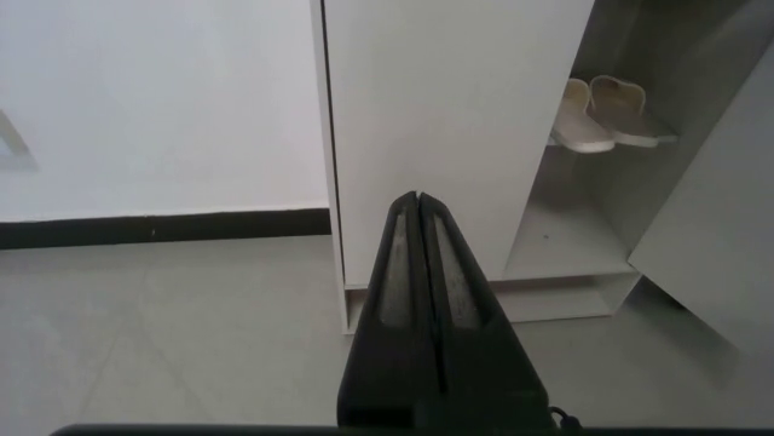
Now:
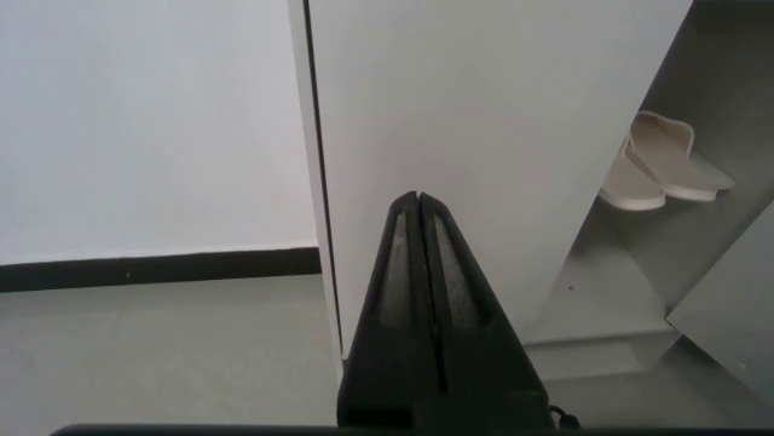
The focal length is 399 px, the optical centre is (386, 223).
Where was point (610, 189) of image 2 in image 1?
[567, 136]
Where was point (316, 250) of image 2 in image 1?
[327, 211]
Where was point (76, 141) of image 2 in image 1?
[117, 105]
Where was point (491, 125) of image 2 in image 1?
[463, 66]
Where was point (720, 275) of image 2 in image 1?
[666, 214]
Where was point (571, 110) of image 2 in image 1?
[524, 55]
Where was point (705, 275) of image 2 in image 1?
[655, 216]
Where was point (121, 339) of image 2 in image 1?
[150, 286]
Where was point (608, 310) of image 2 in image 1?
[577, 253]
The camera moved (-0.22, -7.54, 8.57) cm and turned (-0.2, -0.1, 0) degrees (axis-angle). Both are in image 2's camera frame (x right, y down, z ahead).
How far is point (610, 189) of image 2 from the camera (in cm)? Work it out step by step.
Same point in image 1: (567, 136)
Lens distortion: small
With the camera's turn undone = (567, 136) rotated by (0.2, 0.1, 0) degrees = (568, 134)
Disparity in y = 134 - 189 = -55 px
Pixels from centre = 134 - 223 = -89 px
Depth = (focal length × move down - pixels from centre × move ahead) / disparity = (399 × (-7.54) - (-89) × 8.57) / (-55) = (-3008.46 - (-762.73)) / (-55) = -2245.73 / (-55) = 40.8 cm
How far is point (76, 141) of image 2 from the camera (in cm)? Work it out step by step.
Same point in image 1: (117, 105)
Lens distortion: small
With the camera's turn undone = (117, 105) rotated by (0.2, 0.1, 0) degrees = (118, 104)
Disparity in x = 118 - 76 = 42 px
Pixels from centre = 118 - 386 = -268 px
Depth = (focal length × move right - pixels from centre × move ahead) / disparity = (399 × (-0.22) - (-268) × 8.57) / 42 = (-87.78 - (-2296.76)) / 42 = 2208.98 / 42 = 52.6 cm
